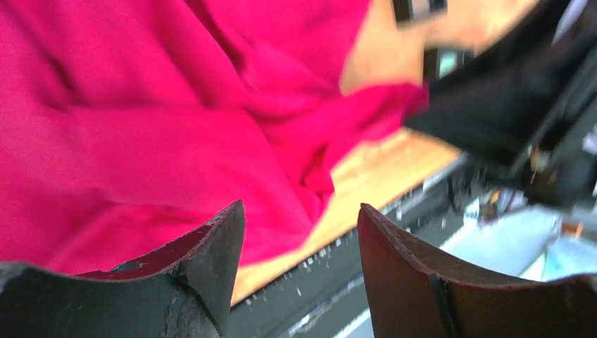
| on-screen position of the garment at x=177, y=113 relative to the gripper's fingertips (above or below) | Above. |
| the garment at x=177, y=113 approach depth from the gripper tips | 8.1 cm. |
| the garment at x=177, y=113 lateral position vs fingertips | 8.6 cm to the left. |
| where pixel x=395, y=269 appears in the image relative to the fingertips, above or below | Below. |
